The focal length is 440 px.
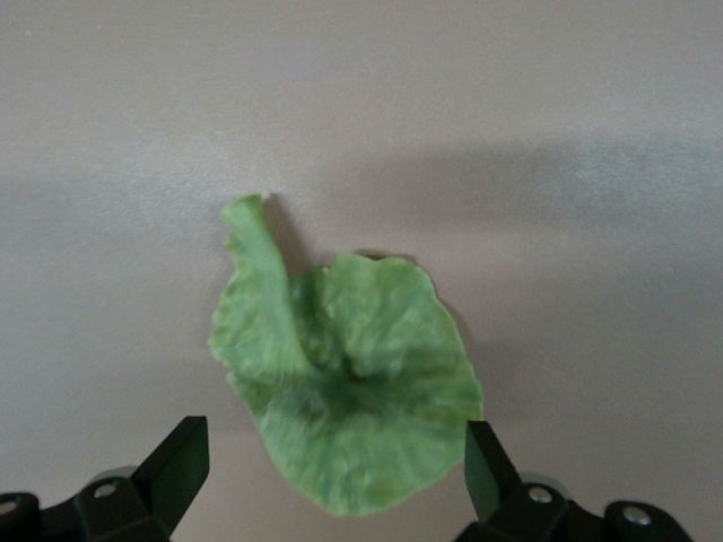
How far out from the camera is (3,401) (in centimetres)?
20.5

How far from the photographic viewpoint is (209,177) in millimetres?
180

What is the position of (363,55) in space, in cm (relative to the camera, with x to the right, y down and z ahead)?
(-0.1, -8.5, 16.8)

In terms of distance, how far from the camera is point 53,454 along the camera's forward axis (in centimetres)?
20.9

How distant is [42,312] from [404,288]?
0.16m

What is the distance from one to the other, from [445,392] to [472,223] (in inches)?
2.83

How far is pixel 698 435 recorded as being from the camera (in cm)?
19.2

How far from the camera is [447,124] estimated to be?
0.17m

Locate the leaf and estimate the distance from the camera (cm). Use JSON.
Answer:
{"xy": [343, 385], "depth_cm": 19.0}

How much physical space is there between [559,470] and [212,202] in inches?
7.65

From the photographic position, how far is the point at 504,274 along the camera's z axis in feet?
0.60

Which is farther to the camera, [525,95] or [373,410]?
[373,410]

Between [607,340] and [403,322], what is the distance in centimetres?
8.8

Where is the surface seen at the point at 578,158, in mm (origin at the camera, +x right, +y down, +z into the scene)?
(85, -46, 172)

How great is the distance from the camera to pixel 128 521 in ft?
0.29

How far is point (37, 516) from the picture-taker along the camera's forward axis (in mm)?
100

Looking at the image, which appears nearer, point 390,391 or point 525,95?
point 525,95
